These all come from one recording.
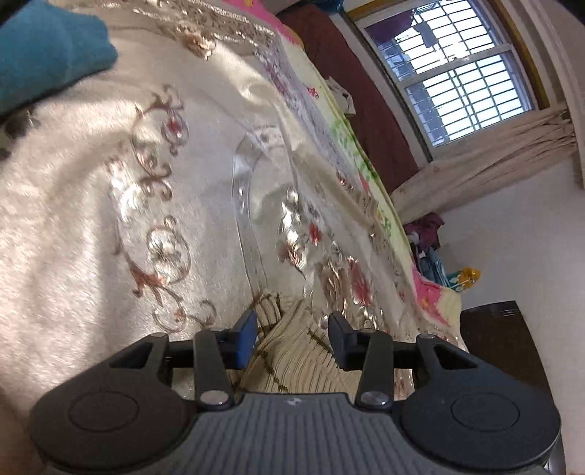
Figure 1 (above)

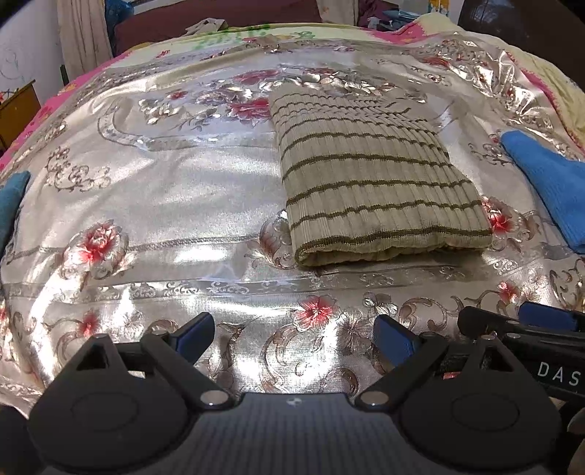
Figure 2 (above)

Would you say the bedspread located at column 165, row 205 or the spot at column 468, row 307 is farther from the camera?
bedspread located at column 165, row 205

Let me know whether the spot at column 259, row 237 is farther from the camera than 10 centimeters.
Yes

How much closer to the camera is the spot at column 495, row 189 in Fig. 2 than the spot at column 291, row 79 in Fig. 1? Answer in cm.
36.6

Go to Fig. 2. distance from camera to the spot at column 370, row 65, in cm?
52.2

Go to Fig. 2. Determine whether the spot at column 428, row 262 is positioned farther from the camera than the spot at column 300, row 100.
No

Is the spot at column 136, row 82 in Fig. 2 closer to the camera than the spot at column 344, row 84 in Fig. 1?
Yes

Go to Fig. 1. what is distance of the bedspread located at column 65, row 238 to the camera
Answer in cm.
10.1

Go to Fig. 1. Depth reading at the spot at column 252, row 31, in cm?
46.3

